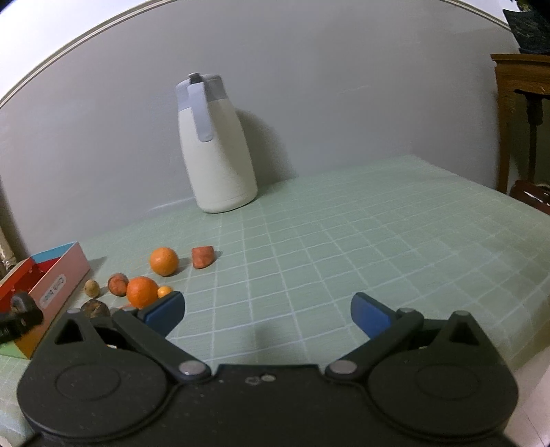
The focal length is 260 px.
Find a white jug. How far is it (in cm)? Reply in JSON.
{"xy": [216, 155], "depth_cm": 43.4}
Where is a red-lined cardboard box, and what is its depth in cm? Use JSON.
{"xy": [50, 275], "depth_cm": 27.7}
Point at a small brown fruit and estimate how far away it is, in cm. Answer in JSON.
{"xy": [117, 284], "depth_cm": 28.3}
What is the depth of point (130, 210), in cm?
59.3
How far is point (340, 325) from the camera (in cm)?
18.9
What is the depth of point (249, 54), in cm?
47.4
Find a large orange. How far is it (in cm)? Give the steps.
Location: (163, 260)
Endpoints: (159, 247), (169, 275)
Apparent size = sqrt((169 - 159)^2 + (275 - 247)^2) = 30 px
Actual size: about 3.7 cm
Distance from the camera = focal length * actual size / apparent size = 260 * 3.7 / 30 = 32.1 cm
